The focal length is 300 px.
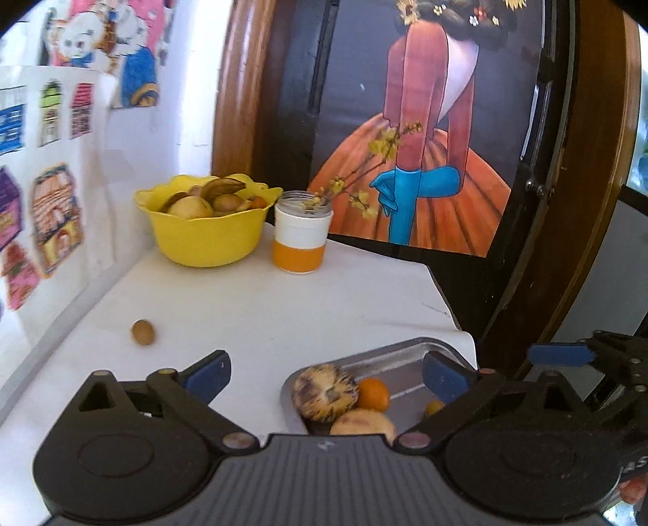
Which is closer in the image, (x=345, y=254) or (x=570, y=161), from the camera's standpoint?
(x=345, y=254)

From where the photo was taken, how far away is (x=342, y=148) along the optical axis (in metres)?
0.688

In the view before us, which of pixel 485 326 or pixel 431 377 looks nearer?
pixel 431 377

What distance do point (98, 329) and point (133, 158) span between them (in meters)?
0.241

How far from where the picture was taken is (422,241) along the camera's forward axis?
834 millimetres

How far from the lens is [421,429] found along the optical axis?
6.2 centimetres

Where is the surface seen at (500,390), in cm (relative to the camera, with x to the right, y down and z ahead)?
(5.6, 3.5, 8.0)

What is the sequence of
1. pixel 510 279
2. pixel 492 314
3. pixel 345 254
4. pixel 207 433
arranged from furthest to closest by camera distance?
pixel 492 314 → pixel 510 279 → pixel 345 254 → pixel 207 433

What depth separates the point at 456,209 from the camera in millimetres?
784

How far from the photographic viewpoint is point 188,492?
0.038m

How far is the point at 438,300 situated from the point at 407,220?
402mm

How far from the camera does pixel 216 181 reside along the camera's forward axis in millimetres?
423

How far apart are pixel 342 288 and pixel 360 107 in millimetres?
474

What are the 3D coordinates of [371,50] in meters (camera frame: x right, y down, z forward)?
(0.107, -0.545, 0.554)

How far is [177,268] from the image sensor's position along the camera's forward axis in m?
0.399

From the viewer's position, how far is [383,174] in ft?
2.383

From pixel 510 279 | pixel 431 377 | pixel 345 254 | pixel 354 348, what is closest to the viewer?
pixel 431 377

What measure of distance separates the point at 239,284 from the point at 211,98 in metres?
0.337

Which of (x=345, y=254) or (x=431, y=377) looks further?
(x=345, y=254)

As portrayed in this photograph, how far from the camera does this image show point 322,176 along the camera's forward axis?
2.377 ft

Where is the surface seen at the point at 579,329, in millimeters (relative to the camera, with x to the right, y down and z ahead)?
(649, 128, 558)

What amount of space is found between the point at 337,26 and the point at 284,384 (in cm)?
74.1

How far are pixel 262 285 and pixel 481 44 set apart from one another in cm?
81.1
